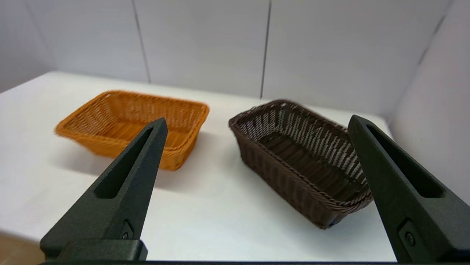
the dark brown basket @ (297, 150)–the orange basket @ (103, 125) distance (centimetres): 47
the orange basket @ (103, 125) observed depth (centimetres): 58
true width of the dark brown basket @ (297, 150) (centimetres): 18
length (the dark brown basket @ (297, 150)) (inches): 11
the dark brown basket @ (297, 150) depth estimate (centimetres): 54
